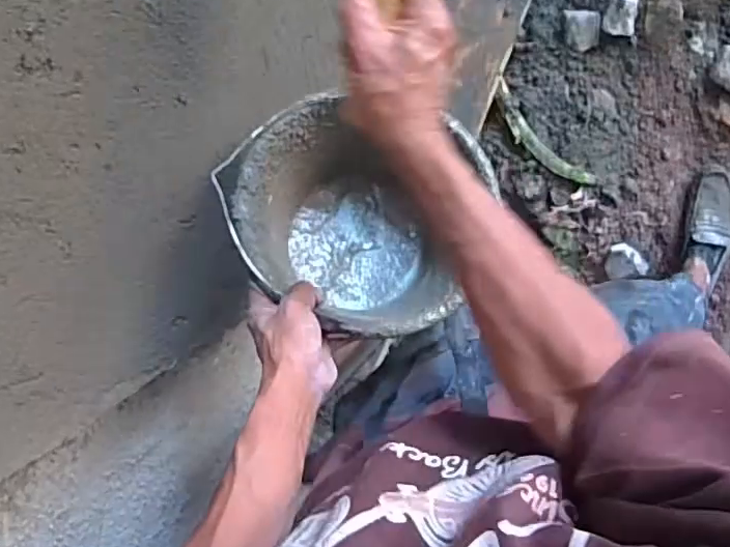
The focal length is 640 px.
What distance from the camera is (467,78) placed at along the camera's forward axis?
1.140 metres

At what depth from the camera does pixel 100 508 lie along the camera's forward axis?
855 mm

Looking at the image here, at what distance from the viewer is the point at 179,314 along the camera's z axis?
2.423ft

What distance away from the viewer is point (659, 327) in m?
0.755

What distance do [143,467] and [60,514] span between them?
8.19 inches

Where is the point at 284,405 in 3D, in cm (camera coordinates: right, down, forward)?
(-6.3, 10.5, 49.9)

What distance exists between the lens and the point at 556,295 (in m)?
0.385

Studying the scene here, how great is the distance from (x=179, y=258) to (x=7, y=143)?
311 millimetres

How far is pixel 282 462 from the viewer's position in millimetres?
478

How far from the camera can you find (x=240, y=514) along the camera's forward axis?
1.451 feet

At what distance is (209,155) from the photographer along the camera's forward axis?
0.629 meters

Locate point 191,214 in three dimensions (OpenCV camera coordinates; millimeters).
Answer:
(-182, -61, 652)

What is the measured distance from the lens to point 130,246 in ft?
1.896

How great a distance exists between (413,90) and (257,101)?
31.4cm

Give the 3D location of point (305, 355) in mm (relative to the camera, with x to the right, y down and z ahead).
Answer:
(-48, 67, 515)
